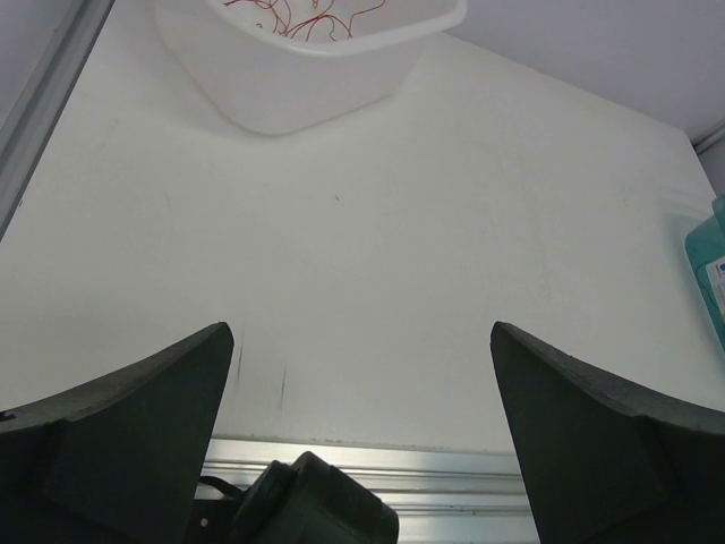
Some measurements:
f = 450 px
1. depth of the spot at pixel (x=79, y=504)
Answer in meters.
0.072 meters
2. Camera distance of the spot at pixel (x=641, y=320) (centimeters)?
60.5 centimeters
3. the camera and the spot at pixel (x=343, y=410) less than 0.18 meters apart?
no
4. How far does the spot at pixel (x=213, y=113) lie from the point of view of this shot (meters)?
0.517 meters
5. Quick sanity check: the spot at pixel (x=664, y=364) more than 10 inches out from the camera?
yes
